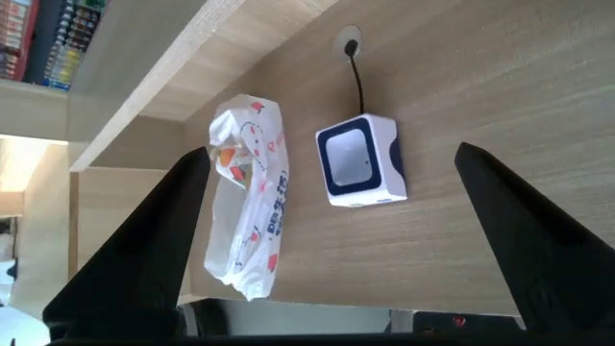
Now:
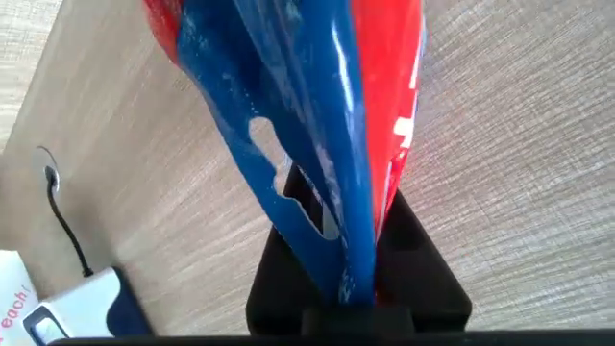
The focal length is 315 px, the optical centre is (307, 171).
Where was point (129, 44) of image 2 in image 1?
out of view
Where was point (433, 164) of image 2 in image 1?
out of view
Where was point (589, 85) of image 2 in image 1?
out of view
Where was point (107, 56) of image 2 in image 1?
out of view
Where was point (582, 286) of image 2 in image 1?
out of view
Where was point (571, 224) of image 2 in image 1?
out of view
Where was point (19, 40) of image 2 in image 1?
out of view
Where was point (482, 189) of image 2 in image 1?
out of view
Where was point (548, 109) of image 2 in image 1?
out of view
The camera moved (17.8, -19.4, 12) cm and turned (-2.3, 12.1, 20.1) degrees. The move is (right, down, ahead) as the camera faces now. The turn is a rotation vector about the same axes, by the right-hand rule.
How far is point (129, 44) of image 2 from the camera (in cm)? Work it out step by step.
Match in image 1: out of view, so can't triangulate
Estimated depth ≈ 26.2 cm
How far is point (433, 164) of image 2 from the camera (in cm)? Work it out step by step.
Match in image 1: out of view, so can't triangulate
Estimated depth ≈ 15.3 cm
